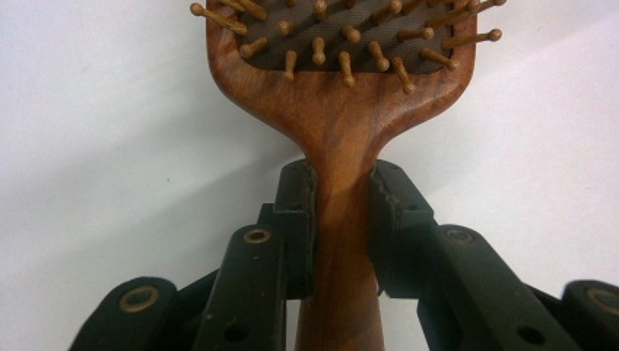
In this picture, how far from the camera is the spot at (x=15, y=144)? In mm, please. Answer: 144
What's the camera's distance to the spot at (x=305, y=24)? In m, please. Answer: 0.088
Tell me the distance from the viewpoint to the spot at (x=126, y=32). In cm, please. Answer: 16.0
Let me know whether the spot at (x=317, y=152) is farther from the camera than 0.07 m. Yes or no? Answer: yes
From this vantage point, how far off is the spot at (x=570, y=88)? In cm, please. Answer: 17.0
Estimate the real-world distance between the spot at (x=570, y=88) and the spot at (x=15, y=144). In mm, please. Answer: 279
